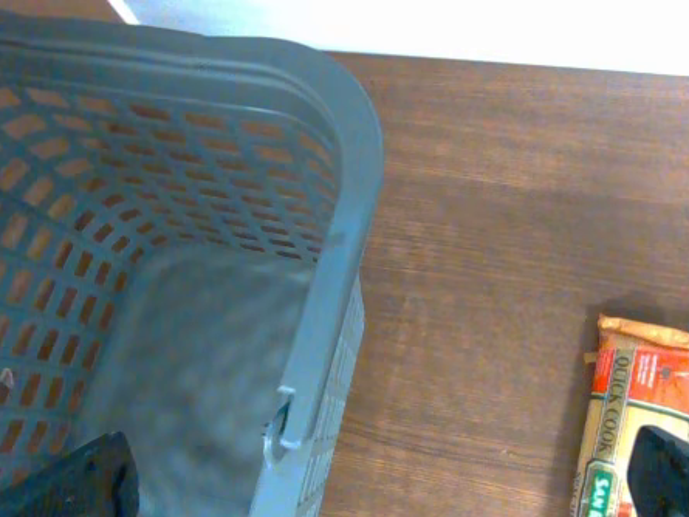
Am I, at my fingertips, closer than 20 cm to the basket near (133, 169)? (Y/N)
N
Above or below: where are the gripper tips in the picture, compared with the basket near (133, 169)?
below
